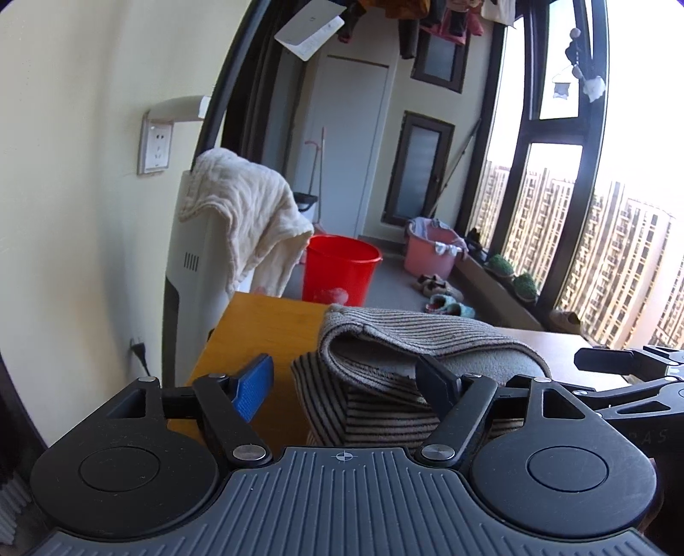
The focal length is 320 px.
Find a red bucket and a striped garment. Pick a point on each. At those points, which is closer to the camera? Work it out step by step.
Red bucket: at (340, 265), depth ≈ 125.4 cm
Striped garment: at (359, 396), depth ≈ 13.9 cm
Compare the depths: 13.9 < 125.4
Answer: striped garment
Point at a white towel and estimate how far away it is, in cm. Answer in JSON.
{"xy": [267, 232], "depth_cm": 43.1}
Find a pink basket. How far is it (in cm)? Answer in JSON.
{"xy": [421, 259], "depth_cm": 210.9}
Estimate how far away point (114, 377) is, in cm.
46.2
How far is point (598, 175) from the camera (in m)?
1.079
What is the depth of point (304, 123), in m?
2.264
